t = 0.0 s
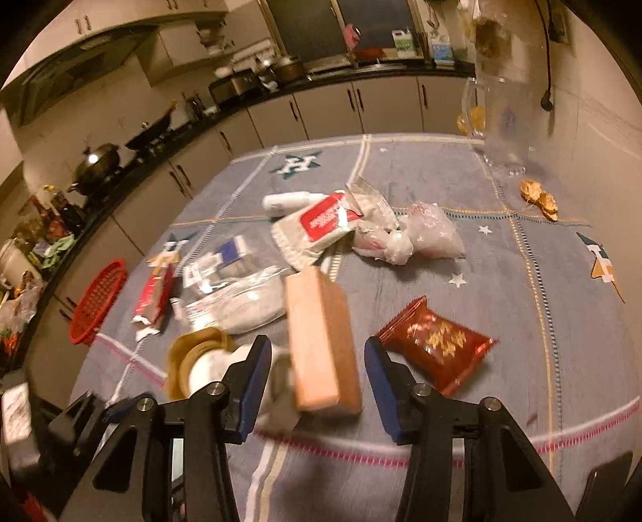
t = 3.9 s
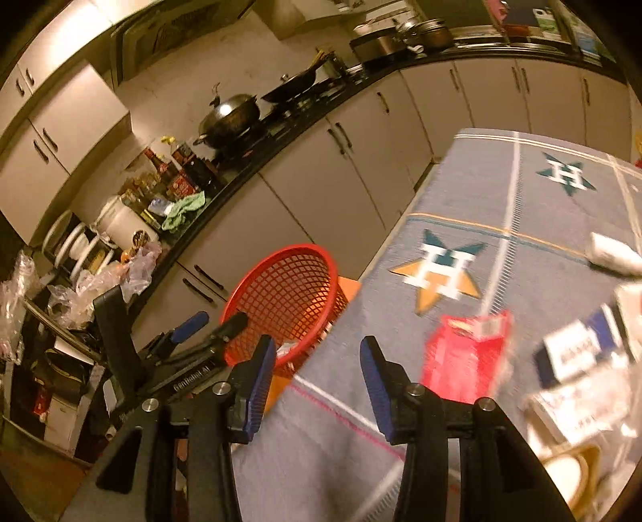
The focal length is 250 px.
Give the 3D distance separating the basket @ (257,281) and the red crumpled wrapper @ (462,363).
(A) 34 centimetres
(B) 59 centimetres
(A) 34 centimetres
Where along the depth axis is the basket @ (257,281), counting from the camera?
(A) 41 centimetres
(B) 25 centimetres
(A) 41 centimetres
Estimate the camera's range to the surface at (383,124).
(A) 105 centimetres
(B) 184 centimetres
(A) 105 centimetres
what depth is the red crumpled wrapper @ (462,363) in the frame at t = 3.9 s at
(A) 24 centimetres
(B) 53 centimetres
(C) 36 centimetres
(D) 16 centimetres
(D) 16 centimetres
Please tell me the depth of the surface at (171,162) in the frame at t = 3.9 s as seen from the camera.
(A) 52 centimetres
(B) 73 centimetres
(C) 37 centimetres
(B) 73 centimetres
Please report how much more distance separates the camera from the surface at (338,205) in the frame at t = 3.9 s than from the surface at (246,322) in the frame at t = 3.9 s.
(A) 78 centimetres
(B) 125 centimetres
(A) 78 centimetres
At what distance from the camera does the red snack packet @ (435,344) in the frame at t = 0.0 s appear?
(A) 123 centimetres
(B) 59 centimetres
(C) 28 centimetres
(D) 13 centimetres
(D) 13 centimetres
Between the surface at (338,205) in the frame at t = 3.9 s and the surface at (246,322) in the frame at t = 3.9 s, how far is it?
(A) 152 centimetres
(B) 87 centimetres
(B) 87 centimetres
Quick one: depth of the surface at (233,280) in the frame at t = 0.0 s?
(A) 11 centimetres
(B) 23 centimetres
(B) 23 centimetres
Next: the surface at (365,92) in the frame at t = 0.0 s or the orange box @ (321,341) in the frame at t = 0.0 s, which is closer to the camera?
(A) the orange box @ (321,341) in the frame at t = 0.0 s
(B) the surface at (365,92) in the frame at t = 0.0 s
(A) the orange box @ (321,341) in the frame at t = 0.0 s
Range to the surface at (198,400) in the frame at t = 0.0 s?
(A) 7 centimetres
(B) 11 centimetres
(A) 7 centimetres
